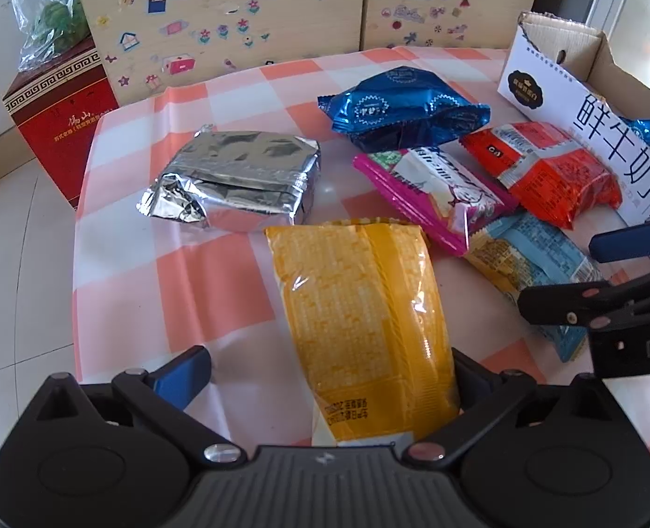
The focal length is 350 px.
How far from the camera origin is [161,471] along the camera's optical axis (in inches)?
1.96

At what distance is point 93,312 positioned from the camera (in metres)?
0.16

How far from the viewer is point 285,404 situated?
13.7 cm

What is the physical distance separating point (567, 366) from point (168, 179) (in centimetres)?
23.1

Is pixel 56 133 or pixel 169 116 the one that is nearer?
pixel 169 116

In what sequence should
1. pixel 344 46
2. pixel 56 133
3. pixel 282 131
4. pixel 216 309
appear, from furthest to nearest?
pixel 56 133, pixel 344 46, pixel 282 131, pixel 216 309

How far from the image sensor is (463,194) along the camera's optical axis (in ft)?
0.51

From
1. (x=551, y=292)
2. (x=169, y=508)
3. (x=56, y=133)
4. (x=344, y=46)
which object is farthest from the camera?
(x=56, y=133)

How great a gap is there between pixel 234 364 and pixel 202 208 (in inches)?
3.10

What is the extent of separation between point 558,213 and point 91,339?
0.864 feet

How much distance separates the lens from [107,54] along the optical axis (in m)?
0.23

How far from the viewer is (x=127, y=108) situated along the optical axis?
0.27m

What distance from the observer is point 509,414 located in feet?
0.22

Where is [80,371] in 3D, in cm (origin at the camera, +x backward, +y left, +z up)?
(-13.9, 12.5, -5.4)

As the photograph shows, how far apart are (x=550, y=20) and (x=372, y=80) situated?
8.53 inches

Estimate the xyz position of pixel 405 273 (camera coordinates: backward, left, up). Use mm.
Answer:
(-119, -28, -3)

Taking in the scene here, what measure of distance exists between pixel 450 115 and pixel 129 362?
21.3 cm

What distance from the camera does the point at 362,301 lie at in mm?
114

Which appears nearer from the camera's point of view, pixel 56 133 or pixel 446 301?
pixel 446 301

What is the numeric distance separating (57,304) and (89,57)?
0.39 m

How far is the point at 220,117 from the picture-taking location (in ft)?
0.81

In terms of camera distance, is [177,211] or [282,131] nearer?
[177,211]

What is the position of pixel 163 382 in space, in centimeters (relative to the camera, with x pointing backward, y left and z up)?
(-9.5, 5.0, -3.7)
